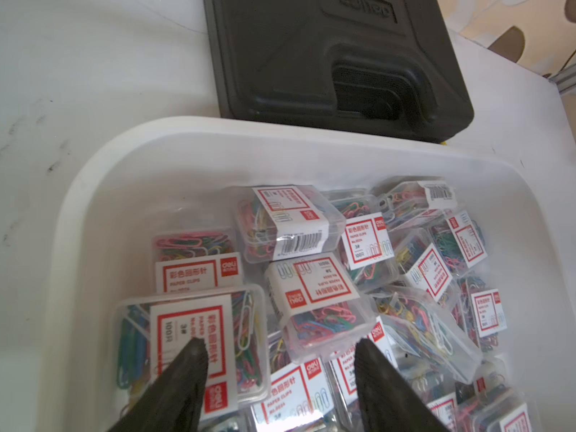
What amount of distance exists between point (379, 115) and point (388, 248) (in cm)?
12.0

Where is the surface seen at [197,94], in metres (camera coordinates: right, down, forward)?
(-0.073, -0.091, 0.192)

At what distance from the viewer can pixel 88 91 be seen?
0.526 feet

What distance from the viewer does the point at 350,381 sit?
159mm

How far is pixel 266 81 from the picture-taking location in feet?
0.471

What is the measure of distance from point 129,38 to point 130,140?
0.446ft

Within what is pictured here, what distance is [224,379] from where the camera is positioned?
4.21 inches

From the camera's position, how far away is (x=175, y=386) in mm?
69

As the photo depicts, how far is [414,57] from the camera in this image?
0.670ft

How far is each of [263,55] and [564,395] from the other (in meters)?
0.342

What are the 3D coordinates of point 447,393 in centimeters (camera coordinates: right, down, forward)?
(12.4, 13.0, 19.2)

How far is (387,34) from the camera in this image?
198 mm

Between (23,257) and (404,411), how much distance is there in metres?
0.190

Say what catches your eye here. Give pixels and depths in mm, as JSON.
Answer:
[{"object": "storage box", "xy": [169, 125], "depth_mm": 109}]

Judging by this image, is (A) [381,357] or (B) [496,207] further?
(B) [496,207]

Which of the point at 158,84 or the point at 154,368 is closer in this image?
the point at 154,368

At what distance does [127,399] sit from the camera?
0.097 metres

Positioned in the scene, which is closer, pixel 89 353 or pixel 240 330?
pixel 89 353
